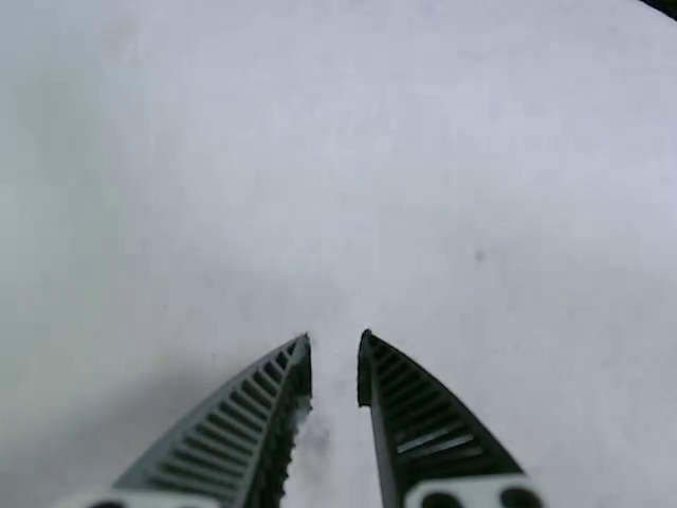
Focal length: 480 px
[request] From where this photo was taken, how far away is pixel 128,133 (inches)? Roughly is fine.
[reply] I'd say 7 in.
[request] I need to know: is pixel 433,189 over 3 in from the camera?
[reply] Yes.
[request] What's the range from the camera to pixel 514,400 (inches)? Roughly is fine.
[reply] 6 in.
[request] Give me the depth of pixel 246,214. Answer in inches. Roughly is fine.
[reply] Somewhere near 7 in.
[request] What is the depth value of pixel 334,383 (inches)? Roughly is fine.
[reply] The camera is 6 in from pixel 334,383.
[request] What distance separates pixel 207,129 from the camera (inches)? Roughly is fine.
[reply] Close to 7 in.
[request] I'm checking: pixel 81,178 further than 4 in from the camera?
[reply] Yes.
